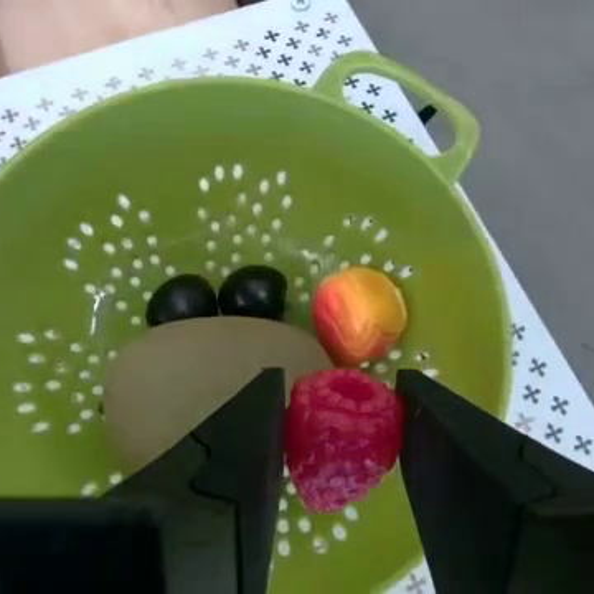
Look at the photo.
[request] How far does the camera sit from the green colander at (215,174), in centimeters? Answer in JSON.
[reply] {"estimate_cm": 18.5}
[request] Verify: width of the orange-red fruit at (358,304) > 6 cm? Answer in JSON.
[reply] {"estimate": false}
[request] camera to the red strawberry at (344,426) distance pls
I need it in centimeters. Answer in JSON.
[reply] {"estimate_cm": 9.5}
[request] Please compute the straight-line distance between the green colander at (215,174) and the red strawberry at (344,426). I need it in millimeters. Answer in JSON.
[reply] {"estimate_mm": 117}
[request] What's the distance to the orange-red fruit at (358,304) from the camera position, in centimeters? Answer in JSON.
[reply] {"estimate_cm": 17.6}
